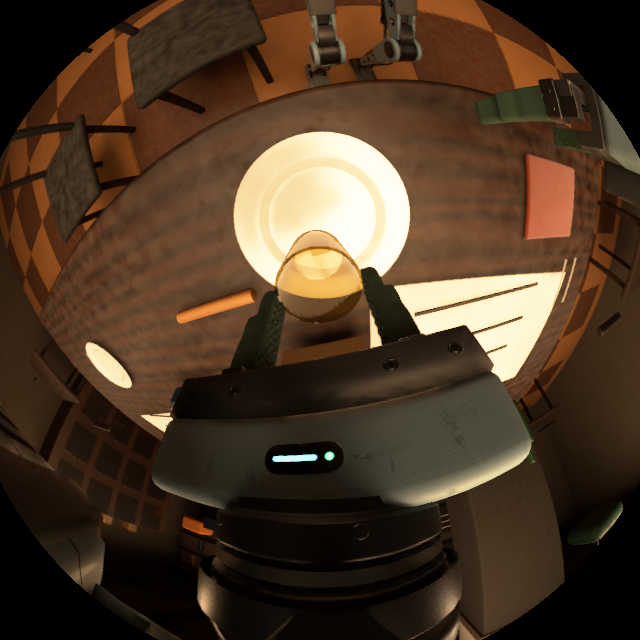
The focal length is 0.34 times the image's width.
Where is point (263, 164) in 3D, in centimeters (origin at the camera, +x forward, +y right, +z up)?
(22.9, -7.5, 20.7)

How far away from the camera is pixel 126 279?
0.331 metres

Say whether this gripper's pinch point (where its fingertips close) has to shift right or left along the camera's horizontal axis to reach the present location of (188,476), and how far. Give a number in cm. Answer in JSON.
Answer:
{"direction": "left", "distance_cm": 3.8}

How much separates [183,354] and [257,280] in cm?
30.6

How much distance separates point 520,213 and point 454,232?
0.593ft

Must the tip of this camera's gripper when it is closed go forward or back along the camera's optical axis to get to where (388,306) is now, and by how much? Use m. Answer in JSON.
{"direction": "back", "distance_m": 0.052}

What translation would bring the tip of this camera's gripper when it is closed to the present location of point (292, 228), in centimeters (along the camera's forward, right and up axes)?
(14.6, -4.1, 11.4)

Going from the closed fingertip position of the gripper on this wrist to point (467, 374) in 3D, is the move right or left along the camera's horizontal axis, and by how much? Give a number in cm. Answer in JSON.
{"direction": "right", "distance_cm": 3.9}

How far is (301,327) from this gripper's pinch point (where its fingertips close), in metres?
0.271

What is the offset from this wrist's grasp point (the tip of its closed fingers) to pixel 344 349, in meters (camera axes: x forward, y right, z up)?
(0.203, 0.040, -0.070)

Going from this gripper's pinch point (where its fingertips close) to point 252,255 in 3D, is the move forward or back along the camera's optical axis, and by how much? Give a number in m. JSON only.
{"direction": "forward", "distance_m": 0.160}

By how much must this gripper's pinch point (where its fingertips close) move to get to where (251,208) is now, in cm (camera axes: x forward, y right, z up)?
(11.6, -9.8, 13.7)

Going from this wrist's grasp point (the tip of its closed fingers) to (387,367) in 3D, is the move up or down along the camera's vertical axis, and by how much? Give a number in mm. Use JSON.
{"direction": "down", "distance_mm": 34}

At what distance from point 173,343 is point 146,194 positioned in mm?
346

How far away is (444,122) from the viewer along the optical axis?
18.6cm

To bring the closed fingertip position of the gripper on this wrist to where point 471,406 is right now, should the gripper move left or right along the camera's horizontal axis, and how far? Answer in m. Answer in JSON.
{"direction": "right", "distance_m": 0.036}

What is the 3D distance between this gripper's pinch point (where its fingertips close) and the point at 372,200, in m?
0.206

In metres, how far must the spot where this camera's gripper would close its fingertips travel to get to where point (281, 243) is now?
0.195

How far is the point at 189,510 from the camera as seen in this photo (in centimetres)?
310.2

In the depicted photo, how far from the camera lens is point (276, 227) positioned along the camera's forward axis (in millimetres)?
295
